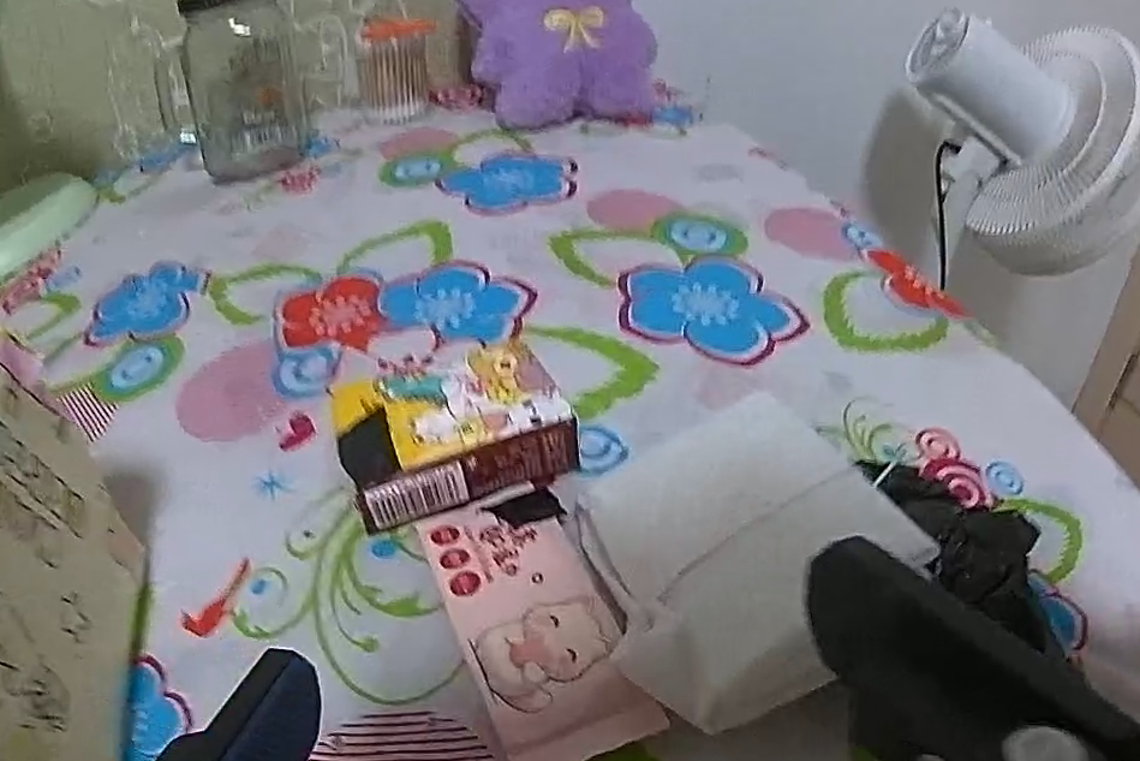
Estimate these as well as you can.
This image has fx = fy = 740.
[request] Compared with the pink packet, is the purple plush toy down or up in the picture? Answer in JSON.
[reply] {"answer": "up"}
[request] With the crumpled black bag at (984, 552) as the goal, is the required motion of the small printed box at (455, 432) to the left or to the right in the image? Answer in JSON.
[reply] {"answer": "right"}
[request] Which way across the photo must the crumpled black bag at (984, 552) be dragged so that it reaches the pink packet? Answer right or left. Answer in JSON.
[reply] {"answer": "left"}
